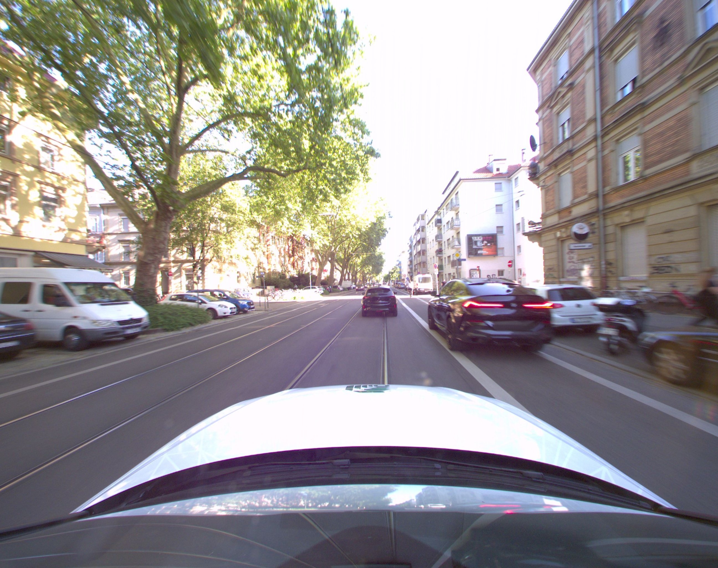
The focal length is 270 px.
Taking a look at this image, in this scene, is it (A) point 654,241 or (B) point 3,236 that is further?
(B) point 3,236

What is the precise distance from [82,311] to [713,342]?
1356 centimetres

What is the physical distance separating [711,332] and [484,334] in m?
2.77

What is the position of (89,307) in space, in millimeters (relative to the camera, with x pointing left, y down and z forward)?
(8229, 735, 8039)

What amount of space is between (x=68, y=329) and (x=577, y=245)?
2029cm

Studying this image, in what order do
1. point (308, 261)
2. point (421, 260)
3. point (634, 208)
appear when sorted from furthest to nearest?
1. point (308, 261)
2. point (421, 260)
3. point (634, 208)

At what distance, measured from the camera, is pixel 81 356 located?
739cm

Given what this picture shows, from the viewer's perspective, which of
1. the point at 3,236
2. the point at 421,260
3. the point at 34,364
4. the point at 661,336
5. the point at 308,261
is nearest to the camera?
the point at 661,336

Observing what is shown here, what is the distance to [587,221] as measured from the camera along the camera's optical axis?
13450mm

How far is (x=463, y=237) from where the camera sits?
1371 inches

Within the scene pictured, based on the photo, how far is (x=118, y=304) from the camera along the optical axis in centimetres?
881

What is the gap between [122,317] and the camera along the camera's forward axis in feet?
27.7

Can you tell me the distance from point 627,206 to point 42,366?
20.5 m

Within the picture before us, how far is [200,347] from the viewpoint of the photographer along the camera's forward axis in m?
7.16

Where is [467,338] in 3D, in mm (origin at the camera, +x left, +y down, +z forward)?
(-2118, 1136, 5518)

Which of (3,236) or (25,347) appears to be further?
(3,236)

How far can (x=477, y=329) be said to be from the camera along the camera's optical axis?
16.6ft

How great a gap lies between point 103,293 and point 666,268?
20.8 meters

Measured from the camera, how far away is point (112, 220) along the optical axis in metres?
34.1

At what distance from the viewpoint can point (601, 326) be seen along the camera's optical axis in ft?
18.4

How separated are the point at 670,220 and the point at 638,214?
1321 millimetres

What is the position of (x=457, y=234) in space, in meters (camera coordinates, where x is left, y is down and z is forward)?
(-13.22, -6.66, 37.86)
